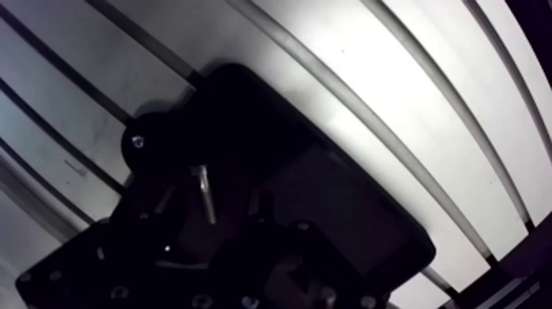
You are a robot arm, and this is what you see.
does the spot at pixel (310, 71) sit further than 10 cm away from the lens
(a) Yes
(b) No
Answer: (a) Yes
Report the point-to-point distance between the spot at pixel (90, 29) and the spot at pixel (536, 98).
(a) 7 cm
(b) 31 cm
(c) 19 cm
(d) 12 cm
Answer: (b) 31 cm
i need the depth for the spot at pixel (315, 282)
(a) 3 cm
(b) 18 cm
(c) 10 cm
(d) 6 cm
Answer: (c) 10 cm
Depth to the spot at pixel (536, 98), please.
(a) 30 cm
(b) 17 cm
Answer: (b) 17 cm
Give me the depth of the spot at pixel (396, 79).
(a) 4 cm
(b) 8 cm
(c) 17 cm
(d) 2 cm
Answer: (c) 17 cm
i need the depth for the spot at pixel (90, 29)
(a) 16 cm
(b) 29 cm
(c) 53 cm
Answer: (a) 16 cm
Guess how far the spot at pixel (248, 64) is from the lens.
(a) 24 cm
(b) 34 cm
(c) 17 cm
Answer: (c) 17 cm
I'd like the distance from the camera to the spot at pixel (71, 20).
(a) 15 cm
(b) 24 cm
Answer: (a) 15 cm
